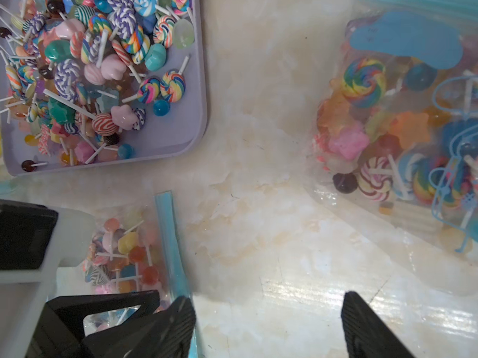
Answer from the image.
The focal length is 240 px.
the small bag at (127, 248) left-right relation to gripper: left
the bigger candy-filled ziploc bag at (449, 135) side-to-side offset from the gripper axis (millimeters; count right as positive): 102
Up/down (gripper camera) from the gripper's centerline to the bigger candy-filled ziploc bag at (449, 135): up
fingertip advance needed to reach the bigger candy-filled ziploc bag at (449, 135) (millimeters): 68
